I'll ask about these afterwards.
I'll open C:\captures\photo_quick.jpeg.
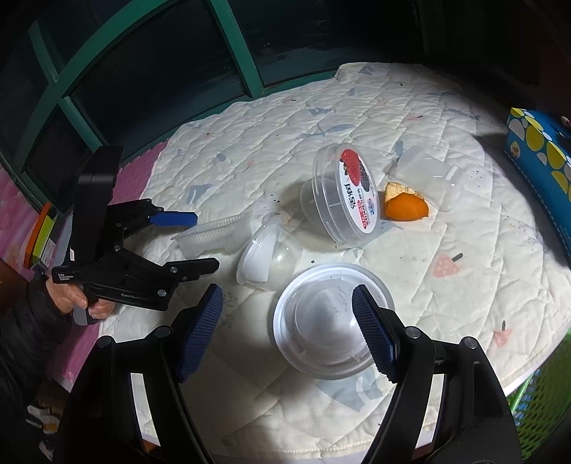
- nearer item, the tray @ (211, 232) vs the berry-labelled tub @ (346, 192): The berry-labelled tub.
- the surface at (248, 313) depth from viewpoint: 0.195 m.
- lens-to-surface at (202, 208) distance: 0.306 m.
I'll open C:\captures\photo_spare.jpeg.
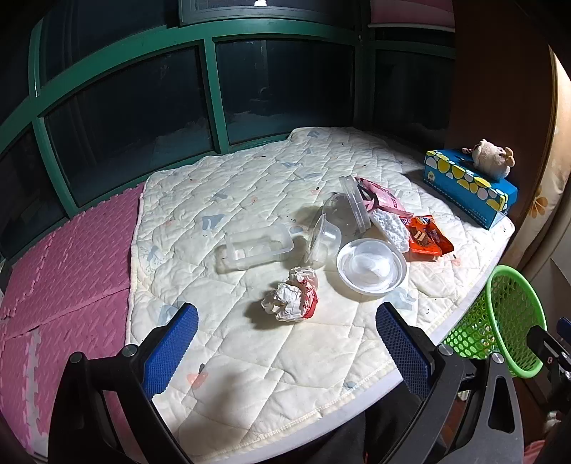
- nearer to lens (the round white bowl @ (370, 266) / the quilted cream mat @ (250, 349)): The quilted cream mat.
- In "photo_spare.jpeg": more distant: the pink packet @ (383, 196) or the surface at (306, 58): The surface at (306, 58).
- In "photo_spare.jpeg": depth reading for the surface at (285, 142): 0.700 m.
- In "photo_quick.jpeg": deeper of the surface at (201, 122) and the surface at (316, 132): The surface at (201, 122).
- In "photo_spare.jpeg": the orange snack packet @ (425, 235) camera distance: 0.305 m.
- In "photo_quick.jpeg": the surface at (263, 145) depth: 0.359 m.
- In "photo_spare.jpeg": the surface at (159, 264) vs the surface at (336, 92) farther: The surface at (336, 92).
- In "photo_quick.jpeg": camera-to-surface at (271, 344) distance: 0.171 m.
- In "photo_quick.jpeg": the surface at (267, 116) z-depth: 0.434 m.
